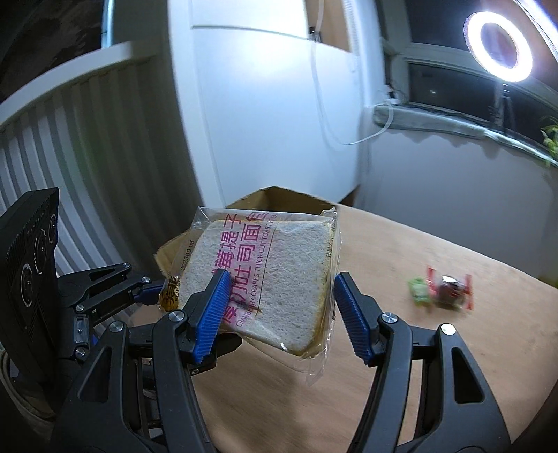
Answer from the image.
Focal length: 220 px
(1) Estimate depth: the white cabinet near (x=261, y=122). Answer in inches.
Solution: 15in from the camera.
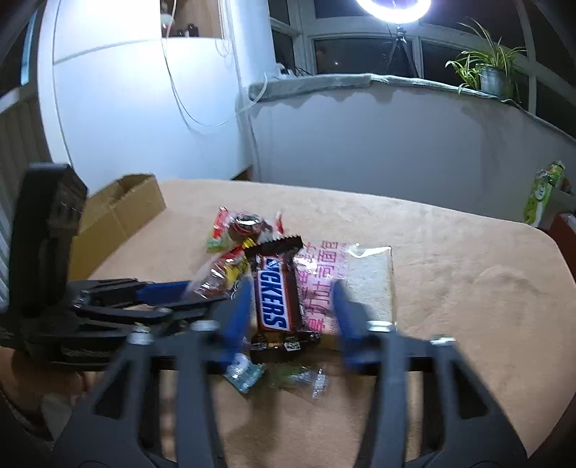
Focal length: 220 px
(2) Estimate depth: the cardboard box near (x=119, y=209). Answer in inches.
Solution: 10in from the camera.
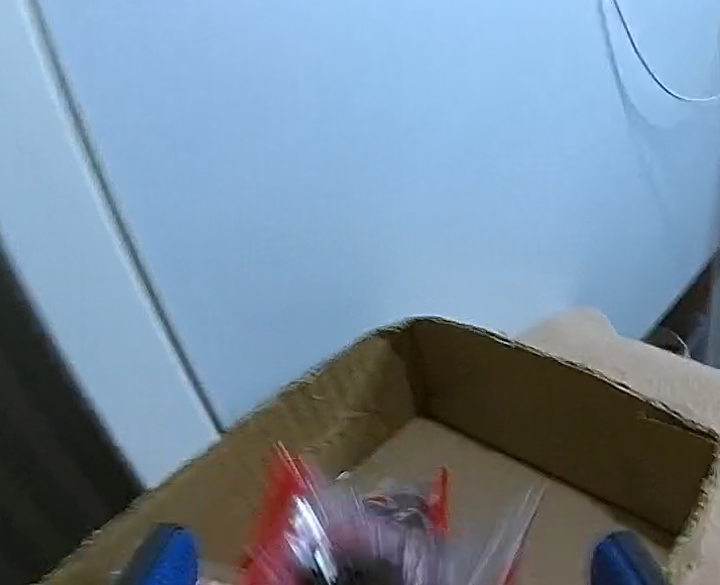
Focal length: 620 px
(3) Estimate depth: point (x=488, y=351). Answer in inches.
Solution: 10in from the camera.
